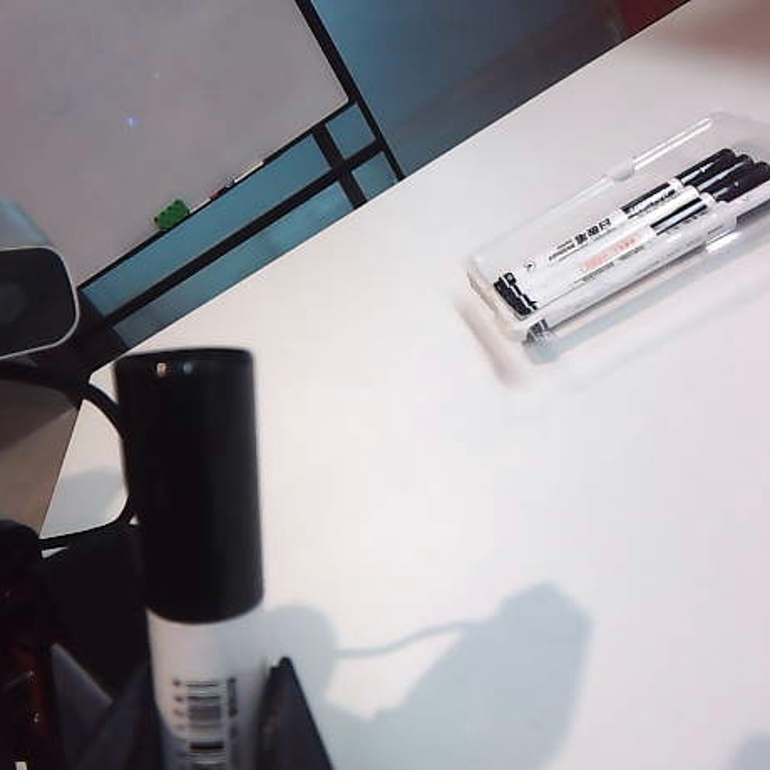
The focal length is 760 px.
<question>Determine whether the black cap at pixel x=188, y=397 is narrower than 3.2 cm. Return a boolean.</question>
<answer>True</answer>
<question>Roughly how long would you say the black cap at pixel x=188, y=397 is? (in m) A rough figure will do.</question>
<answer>0.03 m</answer>
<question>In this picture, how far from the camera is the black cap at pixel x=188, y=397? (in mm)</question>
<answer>80 mm</answer>
